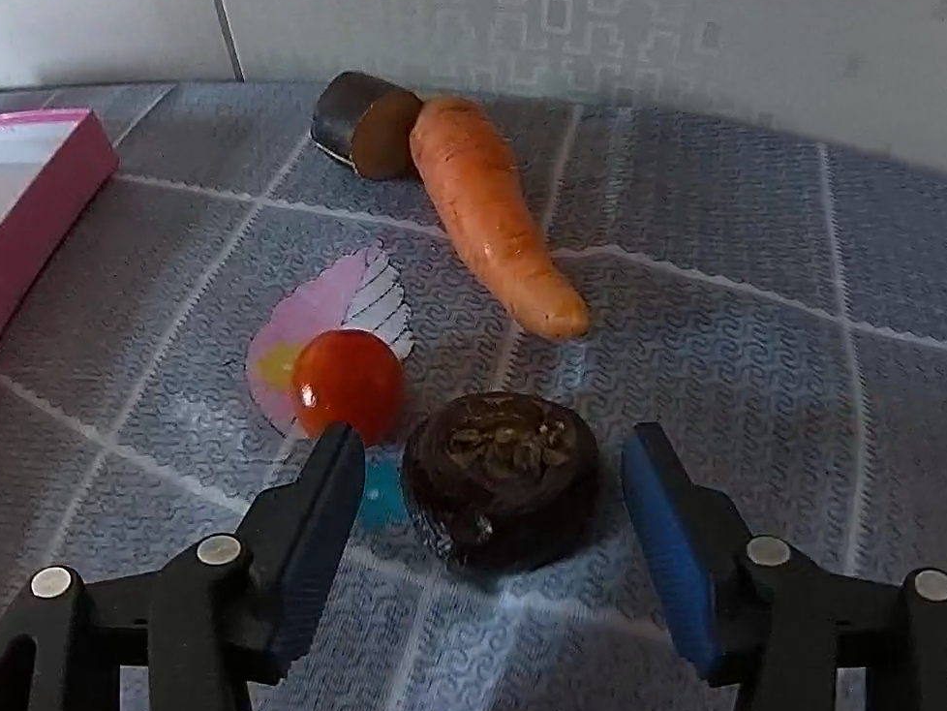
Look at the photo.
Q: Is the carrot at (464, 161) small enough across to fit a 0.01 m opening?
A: No.
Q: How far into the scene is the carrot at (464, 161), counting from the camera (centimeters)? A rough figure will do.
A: 18 cm.
